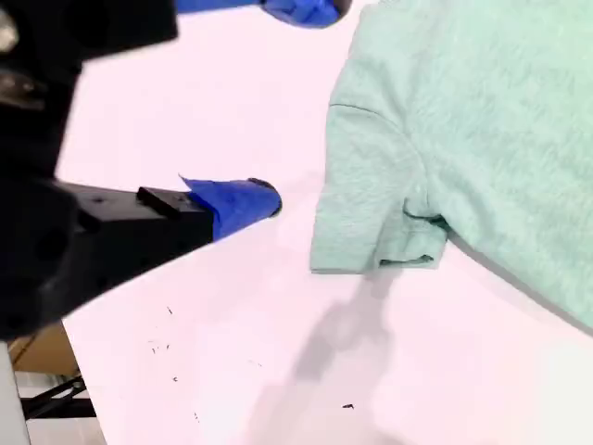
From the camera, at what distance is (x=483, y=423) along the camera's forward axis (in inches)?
5.05

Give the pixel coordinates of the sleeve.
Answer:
[371, 204]

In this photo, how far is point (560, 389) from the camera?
4.65 inches
